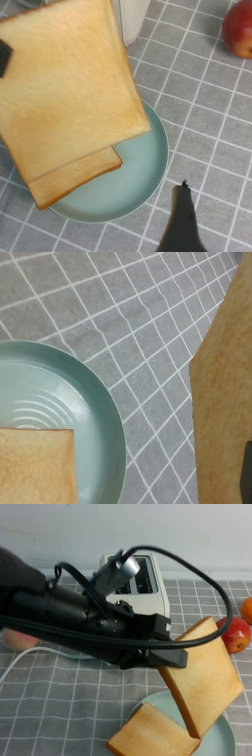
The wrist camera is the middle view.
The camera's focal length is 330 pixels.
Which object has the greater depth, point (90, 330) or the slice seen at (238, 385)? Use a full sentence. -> Between point (90, 330) and the slice seen at (238, 385), the one lying at greater depth is point (90, 330).
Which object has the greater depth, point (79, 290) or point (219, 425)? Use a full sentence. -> Between point (79, 290) and point (219, 425), the one lying at greater depth is point (79, 290).
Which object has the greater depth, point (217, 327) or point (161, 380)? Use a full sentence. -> Between point (217, 327) and point (161, 380), the one lying at greater depth is point (161, 380).
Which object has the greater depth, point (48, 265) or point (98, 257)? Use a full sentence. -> Between point (48, 265) and point (98, 257), the one lying at greater depth is point (98, 257).
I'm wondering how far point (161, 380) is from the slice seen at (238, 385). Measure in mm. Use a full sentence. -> From the slice seen at (238, 385) to point (161, 380) it is 328 mm.
